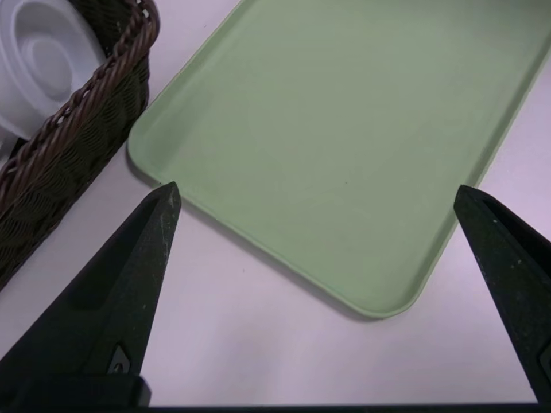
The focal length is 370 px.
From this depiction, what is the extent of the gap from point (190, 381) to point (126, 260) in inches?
8.44

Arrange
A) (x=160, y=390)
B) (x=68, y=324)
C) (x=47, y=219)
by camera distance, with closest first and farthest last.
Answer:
1. (x=68, y=324)
2. (x=160, y=390)
3. (x=47, y=219)

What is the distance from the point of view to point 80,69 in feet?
0.987

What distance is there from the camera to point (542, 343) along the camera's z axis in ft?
0.258

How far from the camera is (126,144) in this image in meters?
0.332

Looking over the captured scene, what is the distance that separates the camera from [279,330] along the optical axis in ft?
0.896

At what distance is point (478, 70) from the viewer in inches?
12.80

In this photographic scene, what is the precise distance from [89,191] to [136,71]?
4.67 inches

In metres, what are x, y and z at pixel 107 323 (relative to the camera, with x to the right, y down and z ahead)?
(-0.033, 0.023, 0.072)

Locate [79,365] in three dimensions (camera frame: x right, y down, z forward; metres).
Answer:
(-0.034, 0.027, 0.064)

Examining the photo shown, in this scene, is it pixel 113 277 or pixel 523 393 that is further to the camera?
pixel 523 393

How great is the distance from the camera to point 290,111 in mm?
328

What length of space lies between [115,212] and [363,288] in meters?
0.211

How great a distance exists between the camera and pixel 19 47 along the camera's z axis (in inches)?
10.00

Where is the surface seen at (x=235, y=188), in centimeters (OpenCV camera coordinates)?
(-3.3, -1.5, 30.9)

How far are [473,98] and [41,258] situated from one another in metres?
0.390

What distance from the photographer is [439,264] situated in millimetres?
278

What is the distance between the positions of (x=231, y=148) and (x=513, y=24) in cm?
28.9

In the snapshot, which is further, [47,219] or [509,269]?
[47,219]

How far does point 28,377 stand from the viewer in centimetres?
6.2

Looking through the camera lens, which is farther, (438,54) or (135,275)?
(438,54)

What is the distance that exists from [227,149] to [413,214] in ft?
0.536

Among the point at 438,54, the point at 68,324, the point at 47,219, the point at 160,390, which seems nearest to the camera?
the point at 68,324
